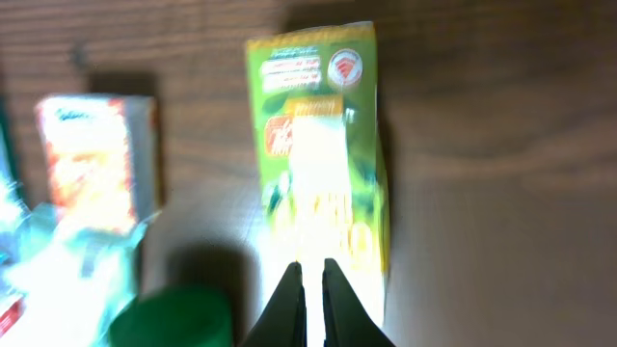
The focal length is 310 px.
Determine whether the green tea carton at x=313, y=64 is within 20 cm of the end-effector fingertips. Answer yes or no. Yes.
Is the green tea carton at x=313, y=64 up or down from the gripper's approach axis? Up.
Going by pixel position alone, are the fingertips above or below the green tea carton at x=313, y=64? Below.
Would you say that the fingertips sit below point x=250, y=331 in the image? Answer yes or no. No.
